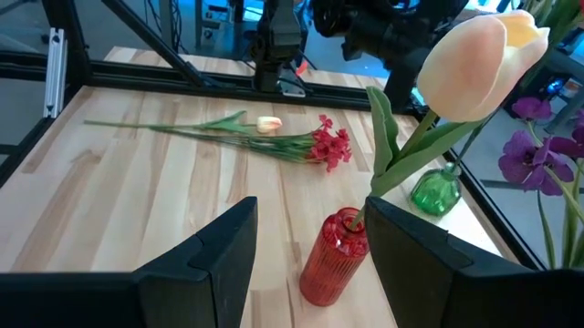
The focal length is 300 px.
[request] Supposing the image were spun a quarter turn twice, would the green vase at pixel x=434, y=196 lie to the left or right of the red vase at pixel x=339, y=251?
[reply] left
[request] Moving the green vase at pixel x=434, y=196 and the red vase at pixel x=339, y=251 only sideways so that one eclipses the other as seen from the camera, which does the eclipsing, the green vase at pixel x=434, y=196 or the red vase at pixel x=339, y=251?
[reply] the red vase
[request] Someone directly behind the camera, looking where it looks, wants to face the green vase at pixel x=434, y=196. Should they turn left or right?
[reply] right
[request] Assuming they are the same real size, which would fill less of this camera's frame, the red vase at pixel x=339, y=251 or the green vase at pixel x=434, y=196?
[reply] the green vase
